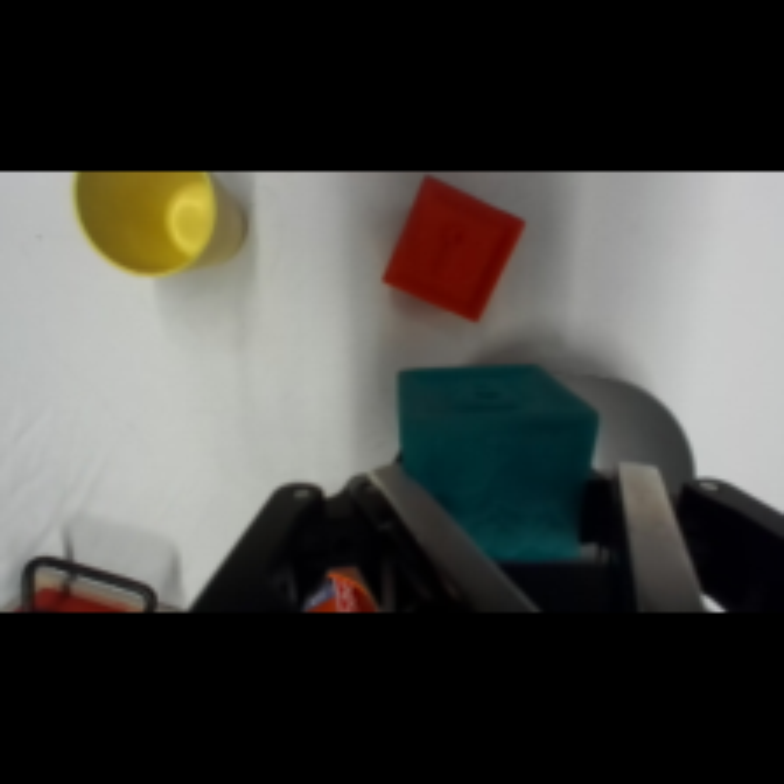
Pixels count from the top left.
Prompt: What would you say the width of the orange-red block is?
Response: 53 millimeters

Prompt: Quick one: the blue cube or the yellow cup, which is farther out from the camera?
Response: the yellow cup

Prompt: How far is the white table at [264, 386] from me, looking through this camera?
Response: 335 millimeters

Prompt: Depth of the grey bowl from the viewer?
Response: 301 millimeters

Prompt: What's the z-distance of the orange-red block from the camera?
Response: 210 millimeters

